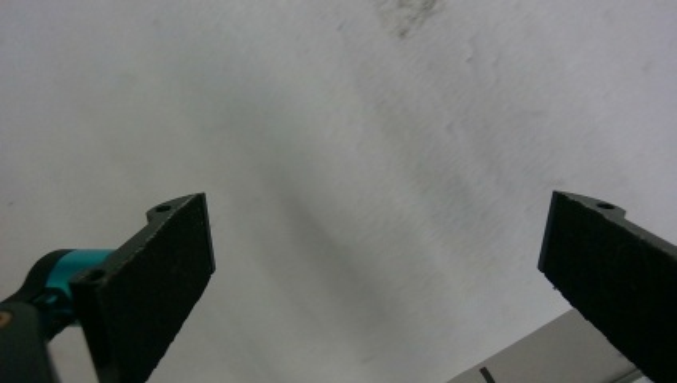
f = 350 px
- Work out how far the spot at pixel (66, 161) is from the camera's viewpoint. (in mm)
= 155
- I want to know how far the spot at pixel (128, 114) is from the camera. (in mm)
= 152
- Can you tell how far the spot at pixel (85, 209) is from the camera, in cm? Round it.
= 16
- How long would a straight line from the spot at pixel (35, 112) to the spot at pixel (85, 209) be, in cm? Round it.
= 5
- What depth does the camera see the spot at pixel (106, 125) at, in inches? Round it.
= 6
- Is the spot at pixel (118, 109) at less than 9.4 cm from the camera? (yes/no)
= no
